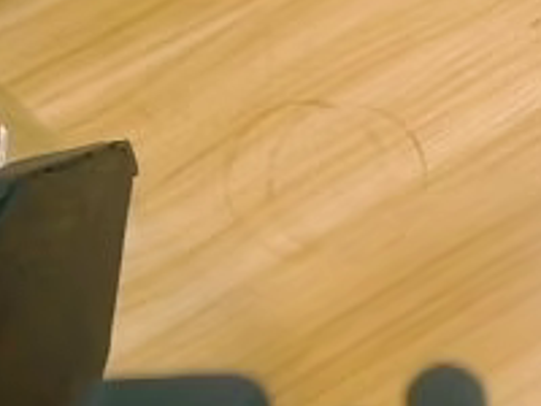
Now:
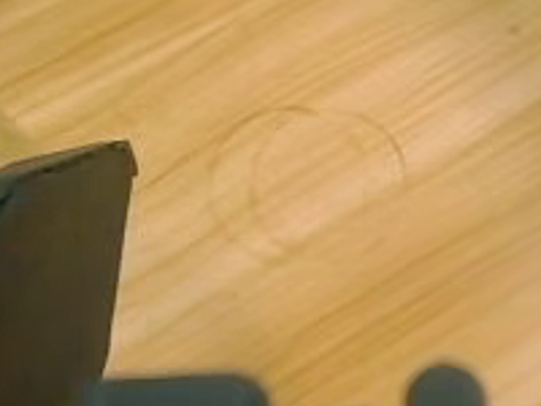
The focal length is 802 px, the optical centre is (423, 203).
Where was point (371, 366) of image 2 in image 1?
[385, 364]
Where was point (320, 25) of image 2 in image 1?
[340, 18]
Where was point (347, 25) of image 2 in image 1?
[368, 18]
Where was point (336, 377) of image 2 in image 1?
[351, 375]
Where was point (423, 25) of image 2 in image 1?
[444, 18]
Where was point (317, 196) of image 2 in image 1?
[336, 191]
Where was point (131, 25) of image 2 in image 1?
[149, 16]
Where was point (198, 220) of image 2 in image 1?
[216, 215]
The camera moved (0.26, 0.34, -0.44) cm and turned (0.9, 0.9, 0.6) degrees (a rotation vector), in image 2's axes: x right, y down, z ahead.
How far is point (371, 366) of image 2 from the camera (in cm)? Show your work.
Same point in image 1: (385, 364)
Lens distortion: small
Corrected for the turn = (385, 364) rotated by (-0.9, -0.9, -0.6) degrees = (374, 378)
Parallax in y = 378 - 366 = 12 px
Pixels from centre = 378 - 203 = 175 px
Depth = (focal length * move down - pixels from centre * move ahead) / parallax = (802 * 0.34 - 175 * (-0.44)) / 12 = (272.68 - (-77)) / 12 = 349.68 / 12 = 29.1 cm
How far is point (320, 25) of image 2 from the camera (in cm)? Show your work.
Same point in image 1: (340, 18)
Lens distortion: small
Corrected for the turn = (340, 18) rotated by (-0.9, -0.9, -0.6) degrees = (326, 32)
Parallax in y = 32 - 25 = 7 px, too small to triangulate
Depth ≈ 31.7 cm
